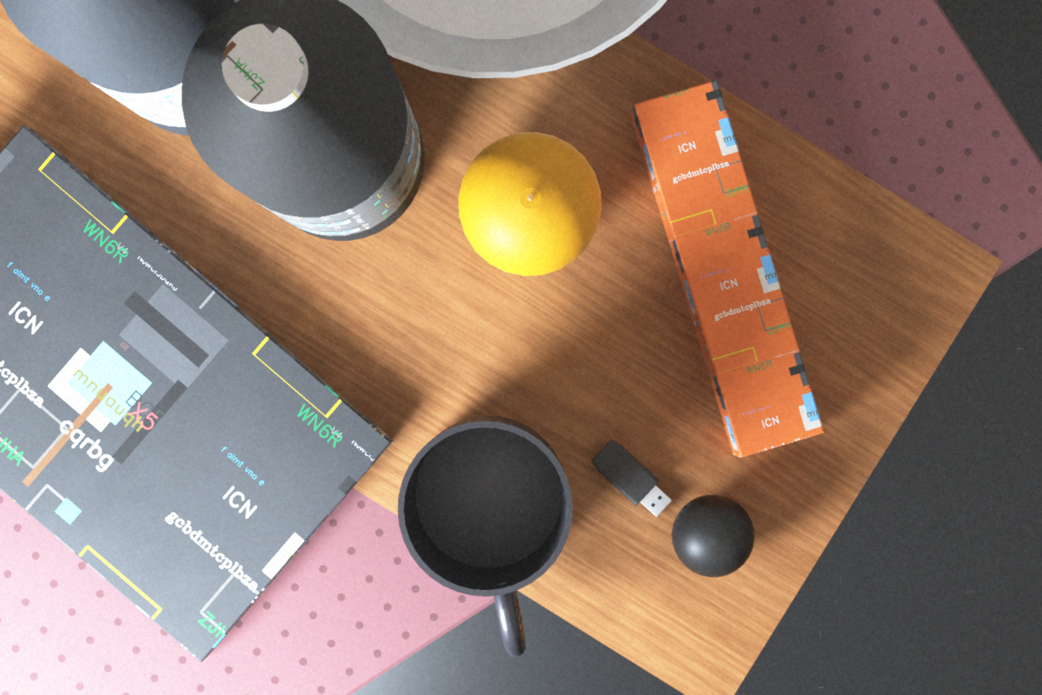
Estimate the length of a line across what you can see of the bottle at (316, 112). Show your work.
Real size ~ 8.5 cm
Opposite edges: (204, 160), (397, 78)
Apparent size = sqrt((397 - 204)**2 + (160 - 78)**2) = 210 px
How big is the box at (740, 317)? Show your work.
Real size ~ 18.8 cm
Opposite edges: (672, 93), (779, 445)
Apparent size = sqrt((779 - 672)**2 + (445 - 93)**2) = 368 px
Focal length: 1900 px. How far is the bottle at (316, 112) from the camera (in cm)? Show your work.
Distance from the camera = focal length * real size / apparent size = 1900 * 8.5 / 210 = 76.9 cm
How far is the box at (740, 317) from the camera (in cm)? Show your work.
Distance from the camera = focal length * real size / apparent size = 1900 * 18.8 / 368 = 97.1 cm
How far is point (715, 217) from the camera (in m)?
0.970
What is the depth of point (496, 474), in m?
1.002
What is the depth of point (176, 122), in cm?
95.1
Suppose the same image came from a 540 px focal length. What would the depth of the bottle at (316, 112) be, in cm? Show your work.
Distance from the camera = focal length * real size / apparent size = 540 * 8.5 / 210 = 21.9 cm
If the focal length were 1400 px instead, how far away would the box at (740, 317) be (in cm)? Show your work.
Distance from the camera = focal length * real size / apparent size = 1400 * 18.8 / 368 = 71.5 cm
